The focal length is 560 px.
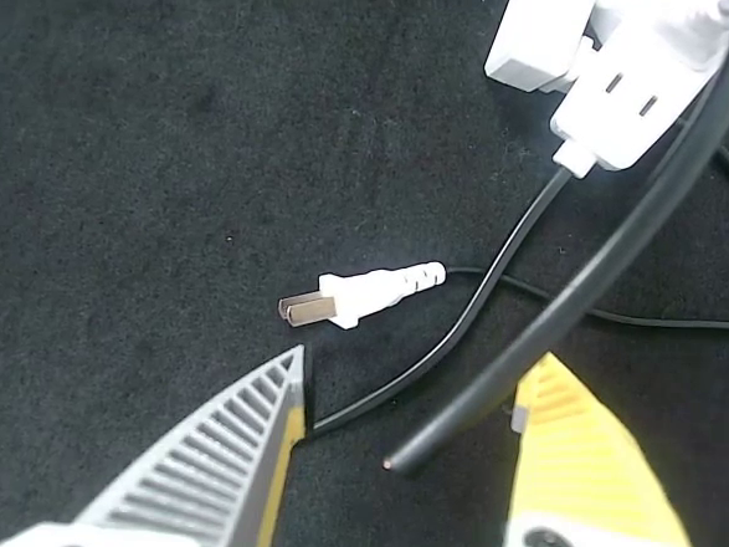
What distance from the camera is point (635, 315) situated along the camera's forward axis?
0.625ft

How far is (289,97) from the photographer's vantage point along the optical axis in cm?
19.8

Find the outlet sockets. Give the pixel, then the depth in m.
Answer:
[632,90], 0.172 m

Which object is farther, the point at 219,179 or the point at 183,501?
the point at 219,179

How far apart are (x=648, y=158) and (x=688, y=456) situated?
0.10 m

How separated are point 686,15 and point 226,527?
169 mm

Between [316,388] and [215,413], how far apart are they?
0.256 feet

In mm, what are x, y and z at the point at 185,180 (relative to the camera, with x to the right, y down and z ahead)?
(-60, -31, 188)

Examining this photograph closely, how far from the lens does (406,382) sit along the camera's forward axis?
7.02 inches

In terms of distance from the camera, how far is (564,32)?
18.2 cm

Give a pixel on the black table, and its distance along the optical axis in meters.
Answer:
(118, 172), 0.186 meters

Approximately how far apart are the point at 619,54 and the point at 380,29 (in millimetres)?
81

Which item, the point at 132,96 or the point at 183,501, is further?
the point at 132,96

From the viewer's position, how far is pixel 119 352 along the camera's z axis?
0.569ft

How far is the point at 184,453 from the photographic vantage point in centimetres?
9.0

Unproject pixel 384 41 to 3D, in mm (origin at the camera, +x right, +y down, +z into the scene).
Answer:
(7, -84, 206)

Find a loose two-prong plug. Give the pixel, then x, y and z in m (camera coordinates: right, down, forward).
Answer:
(366, 294), at (0.001, 0.006, 0.170)

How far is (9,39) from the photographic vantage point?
0.19m

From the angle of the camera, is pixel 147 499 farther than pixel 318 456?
No

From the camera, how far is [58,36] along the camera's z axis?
0.20m
